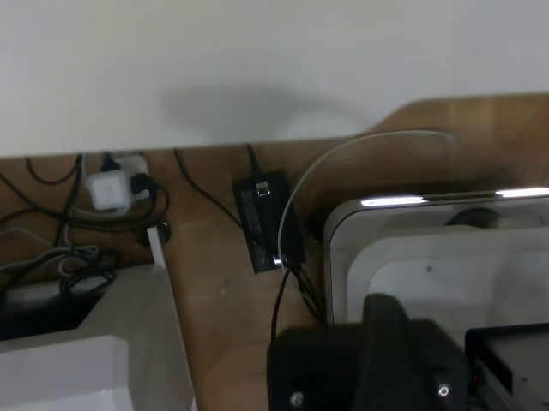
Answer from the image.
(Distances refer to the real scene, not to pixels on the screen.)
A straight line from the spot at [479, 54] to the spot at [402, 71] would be 0.060 meters long.
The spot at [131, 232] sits 0.664 meters from the camera.
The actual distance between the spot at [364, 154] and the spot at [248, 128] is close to 0.265 meters.
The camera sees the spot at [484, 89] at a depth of 0.413 meters.
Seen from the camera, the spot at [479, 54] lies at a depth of 0.407 meters.
